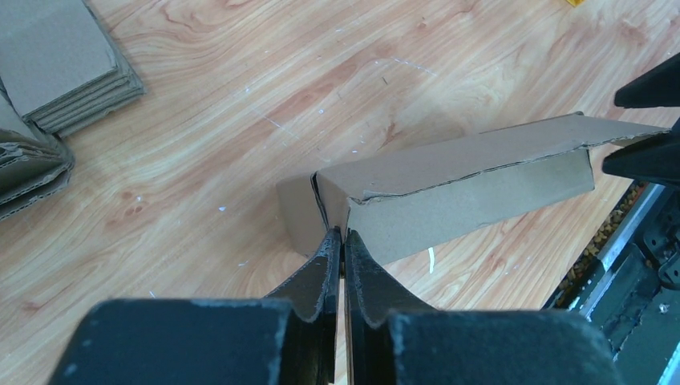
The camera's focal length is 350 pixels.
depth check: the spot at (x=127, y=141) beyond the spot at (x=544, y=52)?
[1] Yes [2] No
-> 2
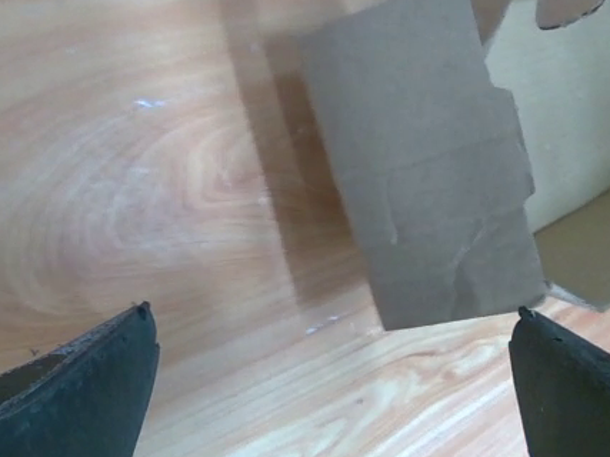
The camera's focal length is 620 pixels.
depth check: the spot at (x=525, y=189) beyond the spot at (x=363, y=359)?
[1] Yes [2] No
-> 2
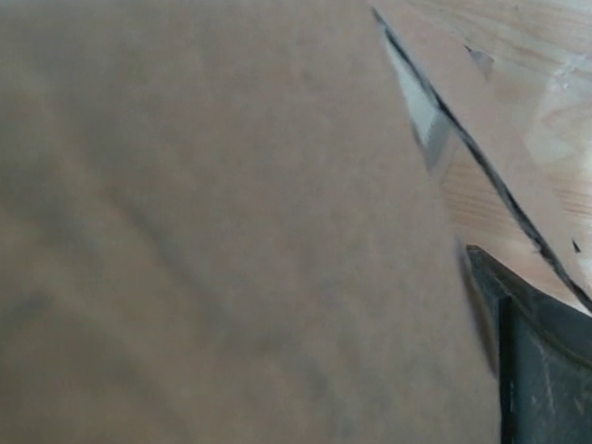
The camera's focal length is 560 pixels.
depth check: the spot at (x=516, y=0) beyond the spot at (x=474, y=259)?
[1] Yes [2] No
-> 1
